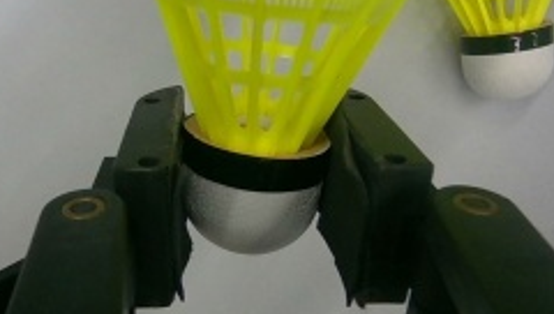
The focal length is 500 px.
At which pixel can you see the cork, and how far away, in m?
(255,206), 0.080 m

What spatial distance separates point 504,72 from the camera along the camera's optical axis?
16.5cm

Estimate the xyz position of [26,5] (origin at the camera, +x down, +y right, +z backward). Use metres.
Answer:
(-0.056, -0.092, -0.173)

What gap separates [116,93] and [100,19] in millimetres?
28

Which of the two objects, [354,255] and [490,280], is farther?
[354,255]

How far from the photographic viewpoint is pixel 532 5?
15.9cm

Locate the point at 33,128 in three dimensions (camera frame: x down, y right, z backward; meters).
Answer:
(-0.010, -0.088, -0.172)

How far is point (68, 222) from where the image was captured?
2.75 inches

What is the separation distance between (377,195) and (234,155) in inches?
0.89

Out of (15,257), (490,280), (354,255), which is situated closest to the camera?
(490,280)

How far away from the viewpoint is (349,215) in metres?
0.085

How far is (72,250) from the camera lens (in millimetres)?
64

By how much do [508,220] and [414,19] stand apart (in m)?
0.127

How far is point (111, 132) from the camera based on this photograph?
0.574ft

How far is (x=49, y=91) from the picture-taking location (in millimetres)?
173

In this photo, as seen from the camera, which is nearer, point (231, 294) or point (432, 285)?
point (432, 285)

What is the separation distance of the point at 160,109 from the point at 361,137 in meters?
0.038

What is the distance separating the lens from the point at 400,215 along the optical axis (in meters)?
0.079
